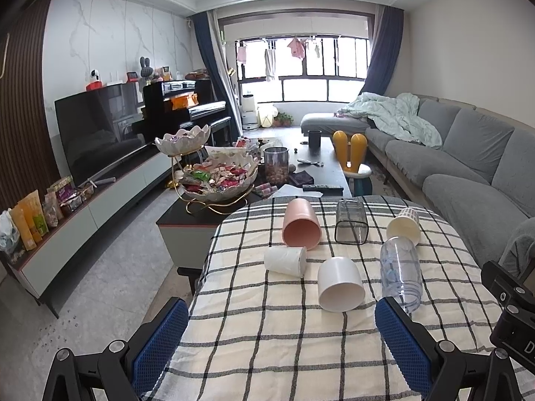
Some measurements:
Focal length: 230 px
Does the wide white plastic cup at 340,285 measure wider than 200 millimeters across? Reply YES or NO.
NO
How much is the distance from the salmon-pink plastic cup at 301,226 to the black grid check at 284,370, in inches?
approximately 10.5 inches
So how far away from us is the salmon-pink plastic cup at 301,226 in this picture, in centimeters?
approximately 43.5 centimeters
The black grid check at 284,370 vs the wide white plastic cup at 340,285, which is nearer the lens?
the black grid check
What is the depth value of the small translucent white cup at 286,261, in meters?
approximately 0.364 meters
